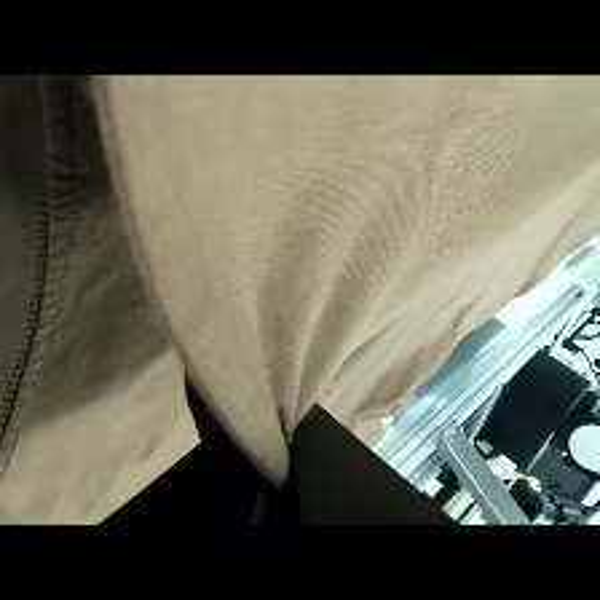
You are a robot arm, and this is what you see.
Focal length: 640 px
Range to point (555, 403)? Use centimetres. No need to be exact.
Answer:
It's roughly 73 centimetres from the lens.
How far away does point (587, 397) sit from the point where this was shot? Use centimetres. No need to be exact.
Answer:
74 centimetres from the camera.
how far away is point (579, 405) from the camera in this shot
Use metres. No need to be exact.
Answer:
Close to 0.73 metres.
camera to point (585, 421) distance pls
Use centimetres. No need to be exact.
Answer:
About 72 centimetres from the camera.
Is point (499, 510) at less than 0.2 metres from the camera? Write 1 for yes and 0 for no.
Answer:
0
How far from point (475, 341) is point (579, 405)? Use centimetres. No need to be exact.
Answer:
That's roughly 20 centimetres.
